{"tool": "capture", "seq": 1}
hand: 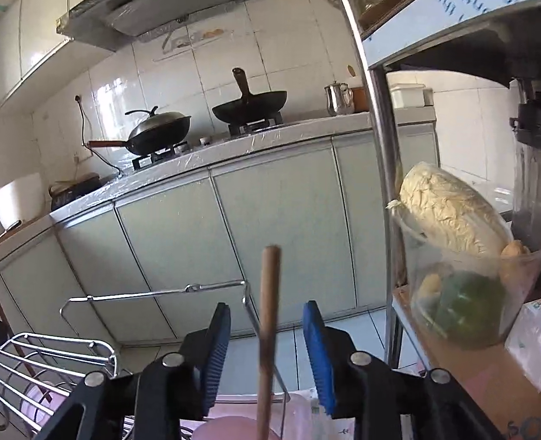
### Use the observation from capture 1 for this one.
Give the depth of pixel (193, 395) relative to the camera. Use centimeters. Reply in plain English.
It's about 6.1 cm away.

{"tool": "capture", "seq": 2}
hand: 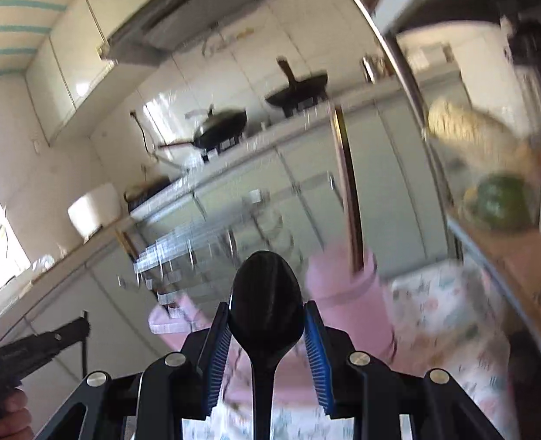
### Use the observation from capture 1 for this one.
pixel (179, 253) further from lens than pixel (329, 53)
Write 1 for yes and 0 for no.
0

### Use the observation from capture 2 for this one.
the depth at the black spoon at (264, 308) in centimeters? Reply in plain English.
The camera is 11.2 cm from the black spoon at (264, 308).

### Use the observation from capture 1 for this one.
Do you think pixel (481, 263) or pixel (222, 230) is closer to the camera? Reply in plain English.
Pixel (481, 263) is closer to the camera.

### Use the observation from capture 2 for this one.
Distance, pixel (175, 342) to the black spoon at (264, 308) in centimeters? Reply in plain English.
Looks like 23.4 cm.

